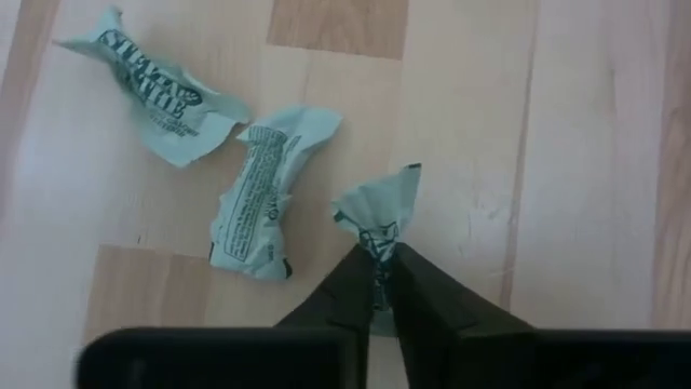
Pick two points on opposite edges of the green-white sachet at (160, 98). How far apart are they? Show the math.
Real span ≈ 5.4 cm
Edge pixels: (79, 37), (220, 143)
Span in pixels = √((220 − 79)² + (143 − 37)²) = 176 px
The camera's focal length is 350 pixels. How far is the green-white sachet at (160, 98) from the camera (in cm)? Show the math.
Depth = focal length × real span ÷ span in pixels = 350 × 5.4 ÷ 176 = 10.7 cm
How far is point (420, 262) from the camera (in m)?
0.089
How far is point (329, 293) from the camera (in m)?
0.071
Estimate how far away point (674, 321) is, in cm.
11.2
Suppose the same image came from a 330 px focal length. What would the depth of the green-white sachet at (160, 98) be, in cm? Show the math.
Depth = focal length × real span ÷ span in pixels = 330 × 5.4 ÷ 176 = 10.1 cm
